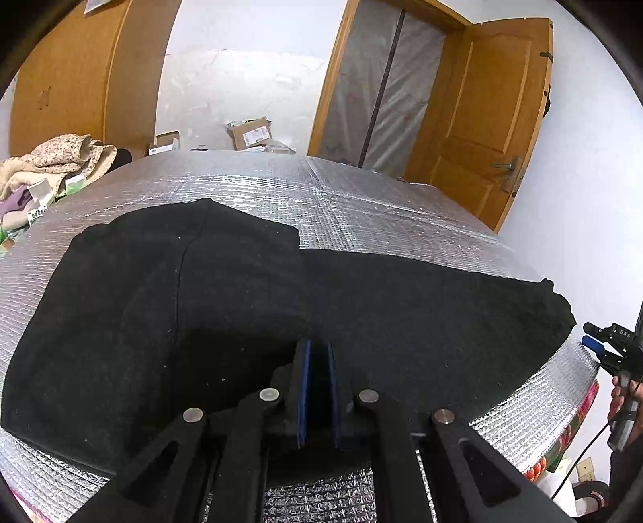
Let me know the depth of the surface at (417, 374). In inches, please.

about 5.5 in

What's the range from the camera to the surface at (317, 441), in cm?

about 9.8 cm

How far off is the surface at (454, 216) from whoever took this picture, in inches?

about 19.6 in

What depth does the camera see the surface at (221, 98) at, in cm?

about 101.3 cm

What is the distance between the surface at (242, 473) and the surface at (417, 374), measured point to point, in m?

about 0.126 m

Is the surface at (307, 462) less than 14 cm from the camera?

yes

